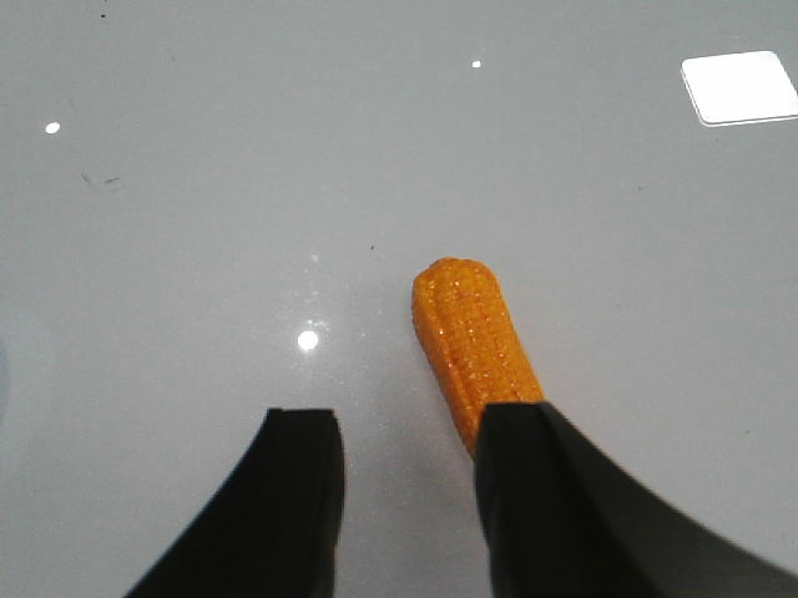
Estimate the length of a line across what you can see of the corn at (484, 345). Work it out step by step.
True size ≈ 4.2 cm
Opposite edges: (432, 367), (516, 333)
Size in the image = √((516 - 432)² + (367 - 333)²) = 91 px
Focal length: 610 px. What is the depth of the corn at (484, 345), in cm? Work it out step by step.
Depth = focal length · true size / size in the image = 610 · 4.2 / 91 = 28.2 cm
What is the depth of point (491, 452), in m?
0.101
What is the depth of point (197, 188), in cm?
41.8
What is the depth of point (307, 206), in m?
0.397
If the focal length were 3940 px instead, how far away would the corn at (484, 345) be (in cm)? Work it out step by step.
Depth = focal length · true size / size in the image = 3940 · 4.2 / 91 = 181.8 cm
